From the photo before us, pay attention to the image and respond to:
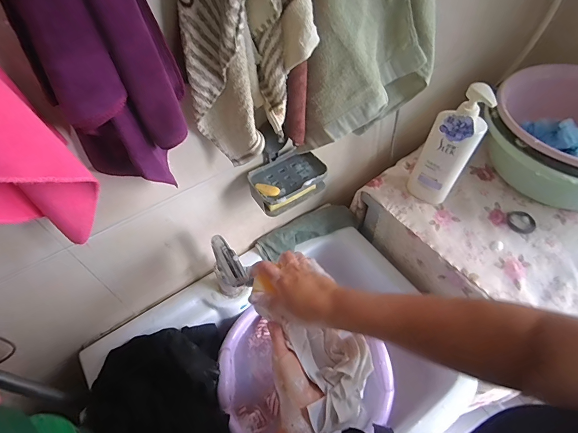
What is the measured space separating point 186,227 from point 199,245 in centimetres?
7.2

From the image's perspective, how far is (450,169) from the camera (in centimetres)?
67.6

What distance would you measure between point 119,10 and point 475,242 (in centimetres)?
71.5

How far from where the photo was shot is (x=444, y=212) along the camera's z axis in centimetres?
75.5

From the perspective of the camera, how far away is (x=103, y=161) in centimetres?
44.0

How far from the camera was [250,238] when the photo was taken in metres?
0.806

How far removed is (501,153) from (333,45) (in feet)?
1.606

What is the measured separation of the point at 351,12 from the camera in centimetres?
41.9

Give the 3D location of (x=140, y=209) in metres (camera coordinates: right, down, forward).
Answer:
(-0.245, -0.010, 0.559)

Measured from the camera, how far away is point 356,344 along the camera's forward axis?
43.7 cm

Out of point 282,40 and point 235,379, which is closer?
point 282,40

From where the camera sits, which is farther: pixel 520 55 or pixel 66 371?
pixel 520 55

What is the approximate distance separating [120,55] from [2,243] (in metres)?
0.332

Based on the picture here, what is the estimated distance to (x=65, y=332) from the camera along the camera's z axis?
2.076 ft

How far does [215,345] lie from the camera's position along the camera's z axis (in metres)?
0.742

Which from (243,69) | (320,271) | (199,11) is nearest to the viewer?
(199,11)

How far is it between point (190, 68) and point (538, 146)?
2.152 feet

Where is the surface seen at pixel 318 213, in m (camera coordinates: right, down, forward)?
(0.073, -0.007, 0.865)

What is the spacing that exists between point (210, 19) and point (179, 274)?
20.41 inches

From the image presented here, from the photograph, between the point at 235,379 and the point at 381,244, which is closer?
the point at 235,379

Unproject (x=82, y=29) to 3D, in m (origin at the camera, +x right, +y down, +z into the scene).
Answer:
(-0.177, -0.161, 0.289)

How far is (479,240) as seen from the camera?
2.346ft

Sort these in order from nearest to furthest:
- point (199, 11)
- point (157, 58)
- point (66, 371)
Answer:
point (157, 58) → point (199, 11) → point (66, 371)
